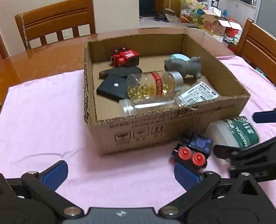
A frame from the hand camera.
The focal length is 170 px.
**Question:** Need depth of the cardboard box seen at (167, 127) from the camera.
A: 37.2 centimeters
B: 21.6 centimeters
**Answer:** B: 21.6 centimeters

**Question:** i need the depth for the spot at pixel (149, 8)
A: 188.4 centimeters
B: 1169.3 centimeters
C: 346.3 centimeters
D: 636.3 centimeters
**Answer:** C: 346.3 centimeters

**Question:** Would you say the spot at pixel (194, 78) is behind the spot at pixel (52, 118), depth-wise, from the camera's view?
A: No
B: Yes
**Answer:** B: Yes

